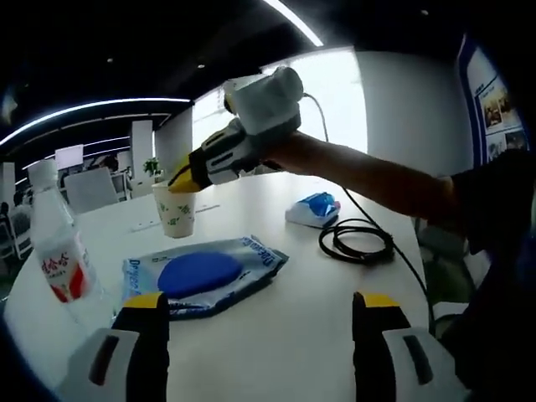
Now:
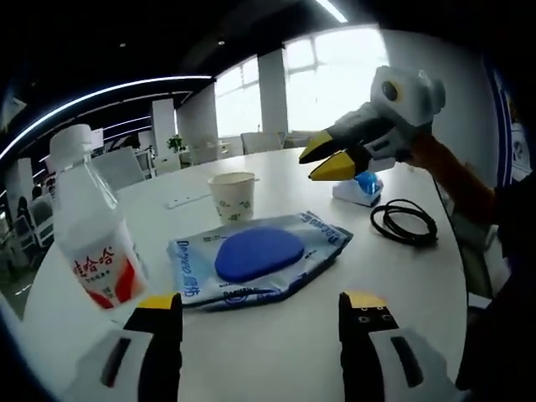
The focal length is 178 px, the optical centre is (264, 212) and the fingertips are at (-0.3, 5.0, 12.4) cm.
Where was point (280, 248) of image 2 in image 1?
[218, 269]
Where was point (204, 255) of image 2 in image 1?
[151, 273]
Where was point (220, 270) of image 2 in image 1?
[161, 286]
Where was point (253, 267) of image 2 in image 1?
[190, 285]
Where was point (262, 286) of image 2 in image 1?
[194, 302]
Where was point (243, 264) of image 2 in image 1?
[182, 282]
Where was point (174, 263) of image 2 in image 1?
[125, 279]
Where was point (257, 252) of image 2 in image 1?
[196, 272]
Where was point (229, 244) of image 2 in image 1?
[172, 264]
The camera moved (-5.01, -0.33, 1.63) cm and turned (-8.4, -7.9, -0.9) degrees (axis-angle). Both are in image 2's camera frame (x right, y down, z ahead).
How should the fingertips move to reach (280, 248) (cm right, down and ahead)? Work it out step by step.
Same point in image 1: (218, 269)
Lens distortion: too large to triangulate
Depth by eye ~ 20.9 cm
Right of the camera = (x - centre x) * depth / focal length = (280 - 264) * 20.9 / 178 = 1.9 cm
Down from the camera = (y - centre y) * depth / focal length = (248 - 212) * 20.9 / 178 = 4.2 cm
From the fingertips = (right, down, depth) - fingertips = (1.9, 4.2, 20.9) - (-0.3, 5.0, 12.4) = (2.2, -0.8, 8.5) cm
Between the fingers? no
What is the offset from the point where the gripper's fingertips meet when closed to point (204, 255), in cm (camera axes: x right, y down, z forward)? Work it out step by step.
Same point in image 1: (151, 273)
Lens distortion: too large to triangulate
Depth by eye ~ 20.4 cm
Right of the camera ~ -7.3 cm
Down from the camera ~ 5.1 cm
From the fingertips = (right, down, depth) - fingertips = (-7.3, 5.1, 20.4) - (-0.3, 5.0, 12.4) = (-7.0, 0.1, 8.0) cm
Between the fingers? no
